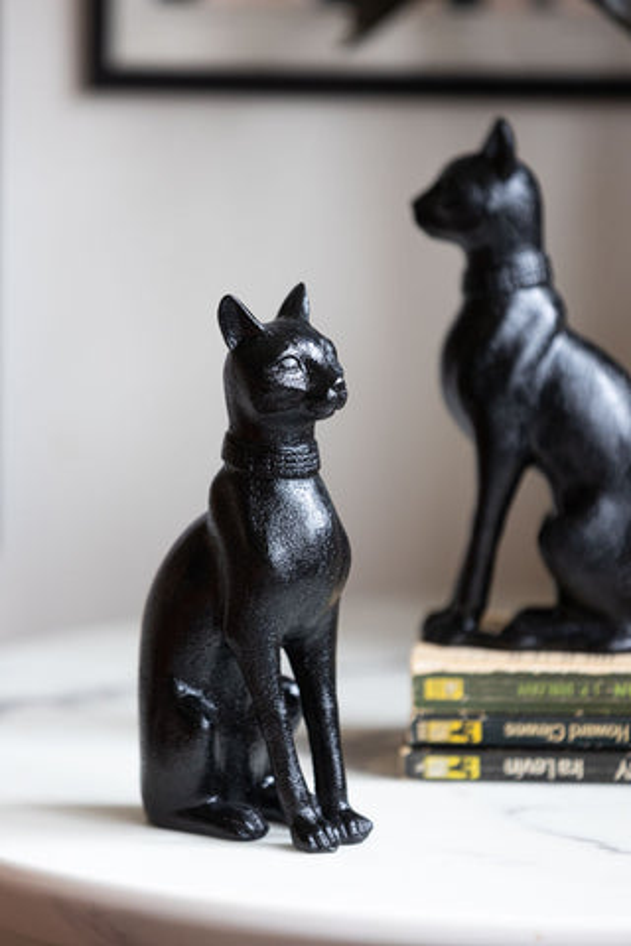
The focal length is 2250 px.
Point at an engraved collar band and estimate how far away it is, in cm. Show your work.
Position in the image: (271, 458)
Edge pixels: (221, 454), (318, 464)
Size in pixels = √((318 - 221)² + (464 - 454)²) = 98 px
Actual size ≈ 3.5 cm
Depth = focal length · actual size / size in pixels = 2250 · 3.5 / 98 = 80.4 cm
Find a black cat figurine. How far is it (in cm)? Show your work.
Position in the image: (255, 608)
Edge pixels: (235, 836), (298, 288)
Size in pixels = √((298 - 235)² + (836 - 288)²) = 552 px
Actual size ≈ 19.8 cm
Depth = focal length · actual size / size in pixels = 2250 · 19.8 / 552 = 80.7 cm
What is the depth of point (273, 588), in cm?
79.0
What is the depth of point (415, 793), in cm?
90.4
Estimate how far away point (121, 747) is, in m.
0.969
